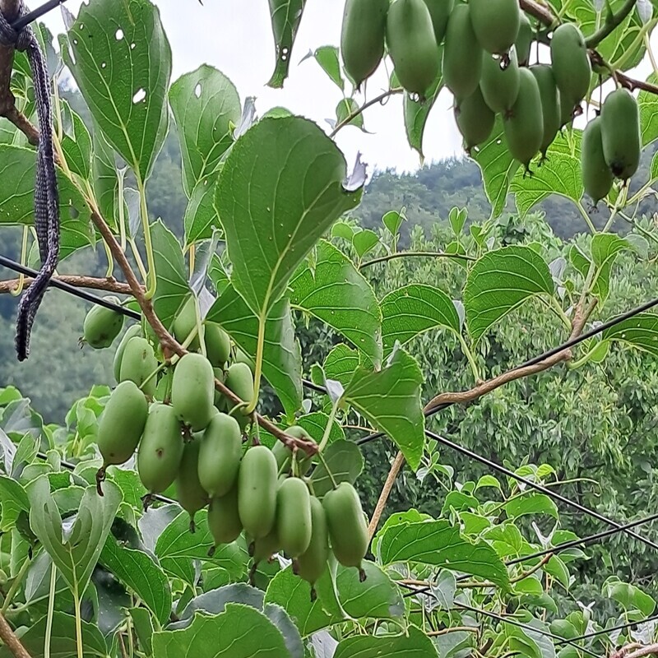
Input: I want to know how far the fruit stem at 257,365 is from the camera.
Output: Looks like 443mm.
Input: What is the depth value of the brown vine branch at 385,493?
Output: Roughly 628mm from the viewpoint.
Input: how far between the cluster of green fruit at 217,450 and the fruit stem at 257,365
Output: 46mm or so.
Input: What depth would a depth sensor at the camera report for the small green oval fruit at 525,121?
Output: Its depth is about 431mm.
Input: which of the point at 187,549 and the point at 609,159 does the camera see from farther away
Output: That would be the point at 187,549.
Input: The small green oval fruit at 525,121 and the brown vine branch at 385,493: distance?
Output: About 256mm, straight-line.
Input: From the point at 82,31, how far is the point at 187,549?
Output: About 244mm, straight-line.
